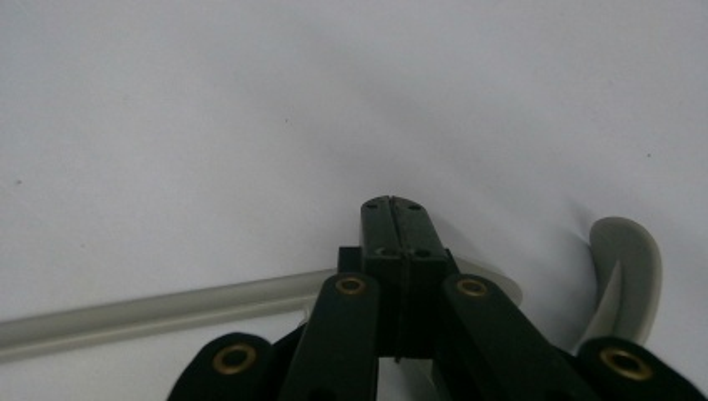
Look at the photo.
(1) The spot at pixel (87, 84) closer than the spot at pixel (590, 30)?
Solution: Yes
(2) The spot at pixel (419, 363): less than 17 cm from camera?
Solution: Yes
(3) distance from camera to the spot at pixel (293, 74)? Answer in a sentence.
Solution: Measured from the camera, the spot at pixel (293, 74) is 13.6 cm away.
